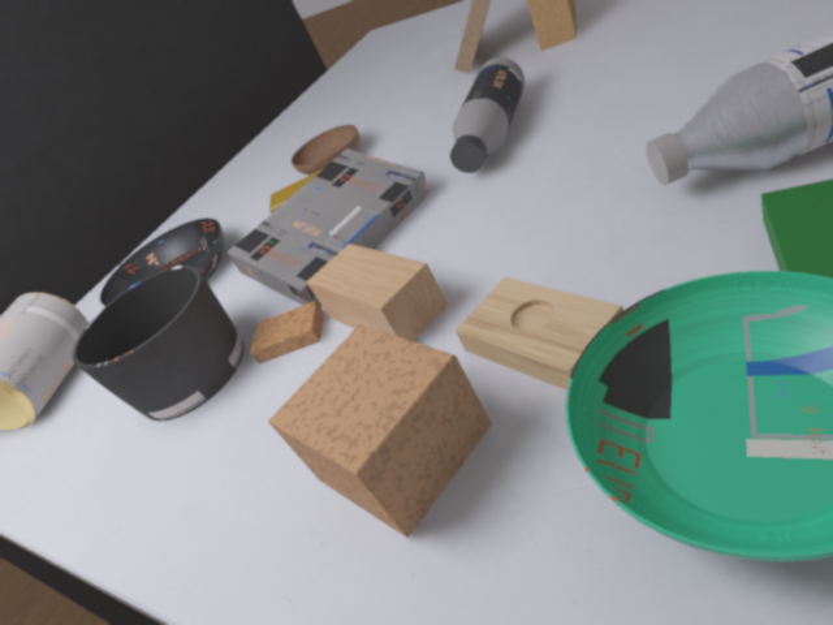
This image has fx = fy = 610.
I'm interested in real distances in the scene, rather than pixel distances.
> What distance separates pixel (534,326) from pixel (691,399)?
0.096 m.
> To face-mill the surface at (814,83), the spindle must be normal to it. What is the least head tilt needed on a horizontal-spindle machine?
42°.
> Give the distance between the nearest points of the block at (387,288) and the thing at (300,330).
0.007 m.
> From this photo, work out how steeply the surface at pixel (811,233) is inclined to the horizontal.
0°.
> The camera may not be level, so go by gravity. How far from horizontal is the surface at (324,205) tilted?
14°.
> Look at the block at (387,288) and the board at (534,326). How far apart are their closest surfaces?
0.041 m.
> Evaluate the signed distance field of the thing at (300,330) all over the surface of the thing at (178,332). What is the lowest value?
0.016 m.
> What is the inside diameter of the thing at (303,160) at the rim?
0.082 m.
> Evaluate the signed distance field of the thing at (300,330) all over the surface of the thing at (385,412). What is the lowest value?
0.096 m.
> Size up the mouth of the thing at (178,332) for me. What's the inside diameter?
0.102 m.
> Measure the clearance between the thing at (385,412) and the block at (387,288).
0.032 m.
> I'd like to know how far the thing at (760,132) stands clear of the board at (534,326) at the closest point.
0.103 m.
